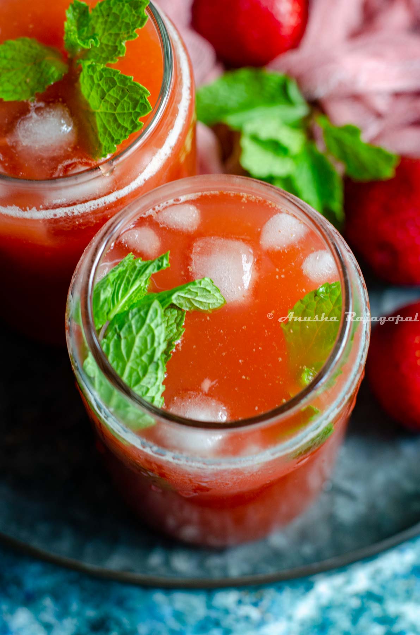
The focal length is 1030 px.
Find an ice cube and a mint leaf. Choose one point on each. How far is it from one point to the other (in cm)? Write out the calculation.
Ice cube: at (194, 434), depth ≈ 24.8 cm
Mint leaf: at (141, 331), depth ≈ 25.4 cm
Offset across the image ≈ 2.8 cm
Depth offset = 25.4 − 24.8 = 0.6 cm
Distance = √(offset across the image² + depth offset²) = √(2.8² + 0.6²) = 2.9 cm
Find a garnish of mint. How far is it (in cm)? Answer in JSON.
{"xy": [292, 138], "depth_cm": 34.6}
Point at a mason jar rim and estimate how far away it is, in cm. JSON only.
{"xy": [201, 190], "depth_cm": 28.4}
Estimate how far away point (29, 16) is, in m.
0.297
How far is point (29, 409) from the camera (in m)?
0.350
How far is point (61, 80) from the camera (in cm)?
28.8
